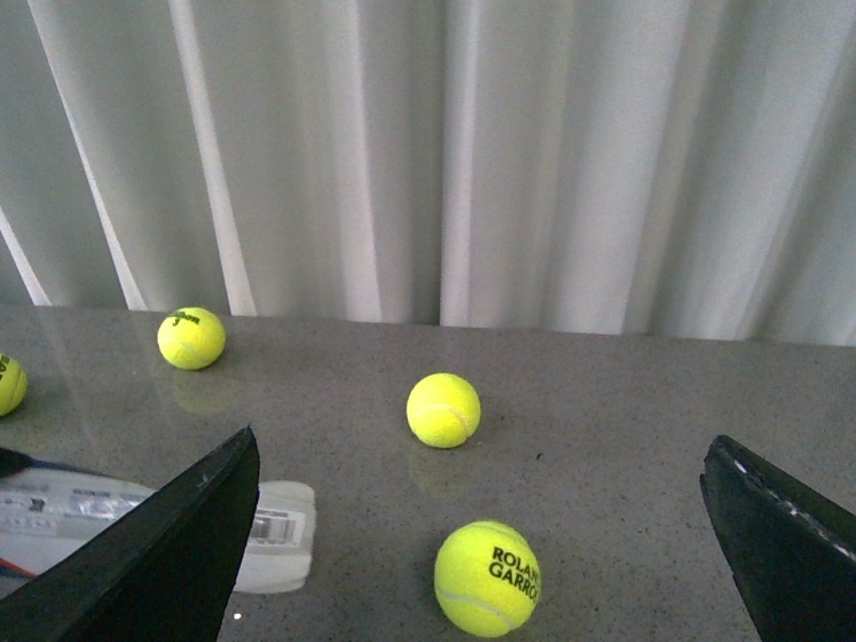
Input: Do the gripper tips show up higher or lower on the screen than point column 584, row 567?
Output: higher
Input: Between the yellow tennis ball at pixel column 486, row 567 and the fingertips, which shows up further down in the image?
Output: the yellow tennis ball at pixel column 486, row 567
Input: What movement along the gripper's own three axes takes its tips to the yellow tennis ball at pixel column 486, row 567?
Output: 3 cm right; 21 cm down; 13 cm forward
